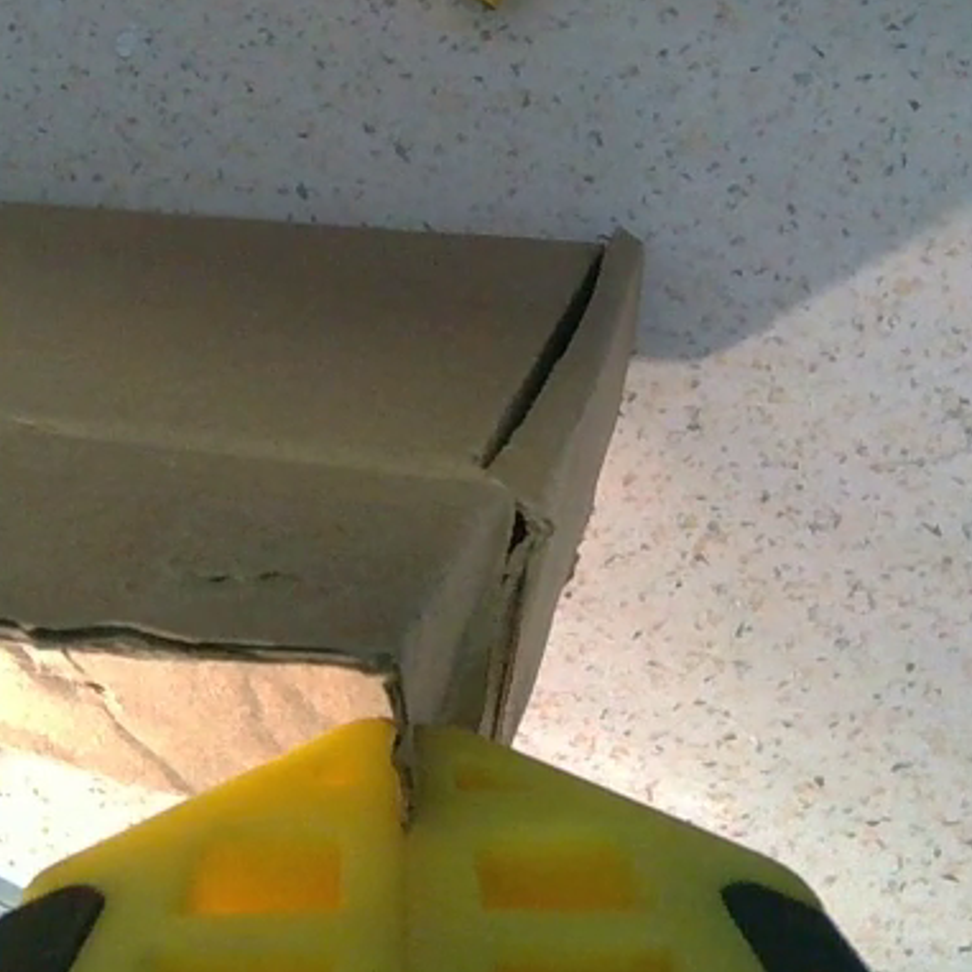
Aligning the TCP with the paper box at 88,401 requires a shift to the left.
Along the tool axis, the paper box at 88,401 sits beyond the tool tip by 60 millimetres.
